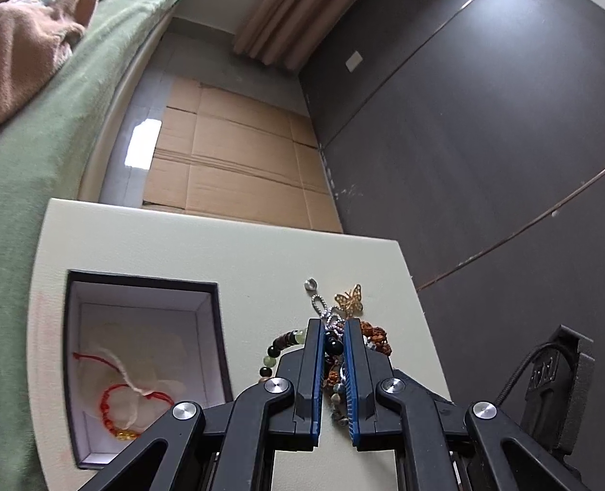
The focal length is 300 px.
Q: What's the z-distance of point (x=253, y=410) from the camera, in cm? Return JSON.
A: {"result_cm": 7}
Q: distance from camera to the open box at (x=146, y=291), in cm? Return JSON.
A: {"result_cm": 18}
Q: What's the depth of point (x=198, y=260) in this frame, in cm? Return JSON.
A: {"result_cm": 26}
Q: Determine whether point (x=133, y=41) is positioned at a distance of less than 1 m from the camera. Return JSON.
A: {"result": true}
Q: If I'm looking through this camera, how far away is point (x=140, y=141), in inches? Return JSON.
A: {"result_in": 32}
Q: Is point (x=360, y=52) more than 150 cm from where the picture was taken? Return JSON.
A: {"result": false}
